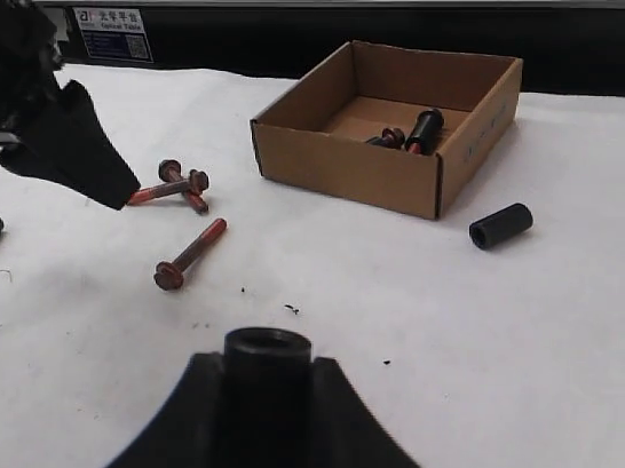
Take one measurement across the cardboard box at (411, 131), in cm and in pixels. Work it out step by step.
Real size ≈ 17.9 cm
Endpoints: (258, 116), (496, 140)
Apparent size = √((496 - 258)² + (140 - 116)²) = 239 px
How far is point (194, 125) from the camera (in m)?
0.537
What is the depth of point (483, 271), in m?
0.329
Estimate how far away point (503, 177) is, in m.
0.396
